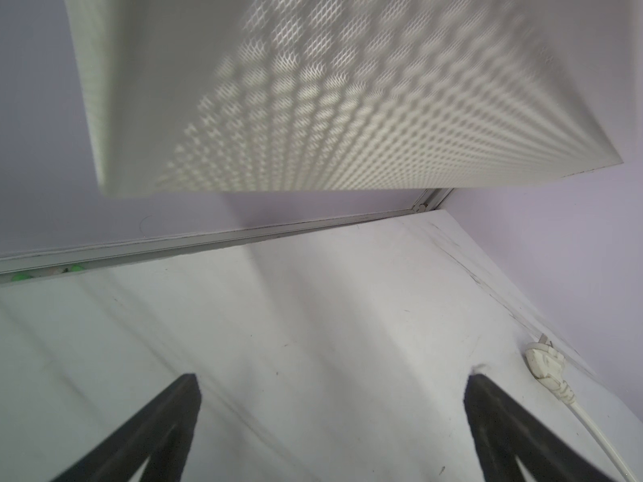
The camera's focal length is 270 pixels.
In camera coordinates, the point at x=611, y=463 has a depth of 25 cm.
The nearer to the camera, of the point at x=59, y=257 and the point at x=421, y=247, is the point at x=59, y=257.
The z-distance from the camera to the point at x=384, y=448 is 18 cm.
